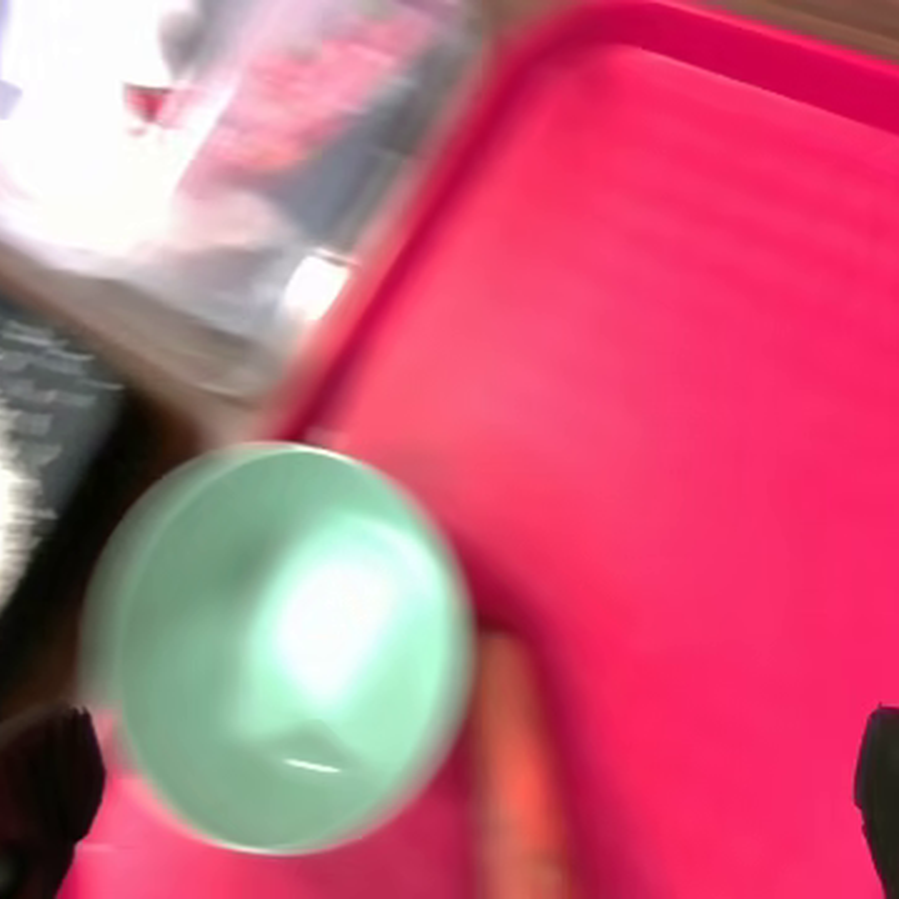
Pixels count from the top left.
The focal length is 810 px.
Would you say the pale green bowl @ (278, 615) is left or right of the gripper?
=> left
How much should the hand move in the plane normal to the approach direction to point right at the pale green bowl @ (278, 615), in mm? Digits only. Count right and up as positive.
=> (-71, -104)
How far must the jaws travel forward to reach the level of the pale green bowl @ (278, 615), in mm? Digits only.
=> 166
